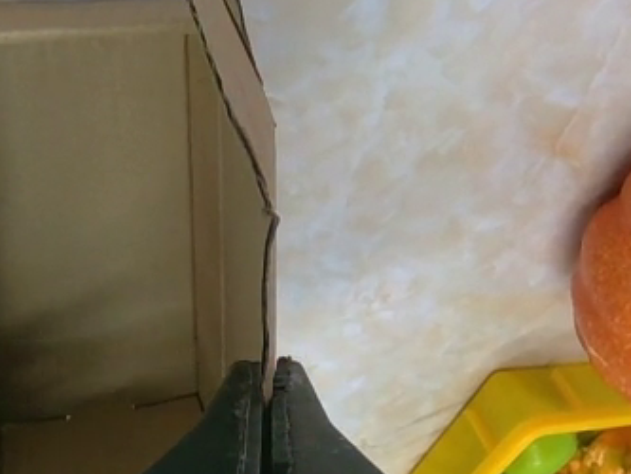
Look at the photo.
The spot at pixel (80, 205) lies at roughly 29.0 cm from the camera.
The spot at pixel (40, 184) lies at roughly 28.0 cm from the camera.
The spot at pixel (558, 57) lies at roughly 36.0 cm from the camera.
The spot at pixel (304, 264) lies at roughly 39.7 cm from the camera.
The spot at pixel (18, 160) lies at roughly 27.3 cm from the camera.
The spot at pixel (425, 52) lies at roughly 32.8 cm from the camera.
